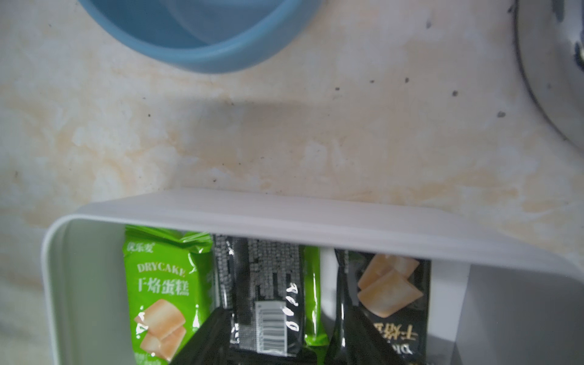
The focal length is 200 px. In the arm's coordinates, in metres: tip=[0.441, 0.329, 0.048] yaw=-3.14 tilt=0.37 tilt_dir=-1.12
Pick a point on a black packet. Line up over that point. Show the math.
Black packet: at (269, 284)
Where the gripper would land: (290, 303)
Error right in the image ≈ -0.010 m
Error up in the image ≈ 0.008 m
Image right, in the arm's axes = (cos(yaw), sin(yaw)) = (cos(-3.14), sin(-3.14)) = (-1.000, -0.002)
Image up, in the arm's axes = (-sin(yaw), cos(yaw)) = (0.002, -1.000)
Move = error right * image right + error up * image up = -0.010 * (-1.000, -0.002) + 0.008 * (0.002, -1.000) = (0.010, -0.008) m
Target = tip + move = (0.441, 0.329) + (0.010, -0.008) = (0.451, 0.321) m
Distance to move = sqrt(0.010^2 + (-0.008)^2) = 0.013 m
Lined up before moving (within 0.02 m)? 0.013 < 0.02, so yes
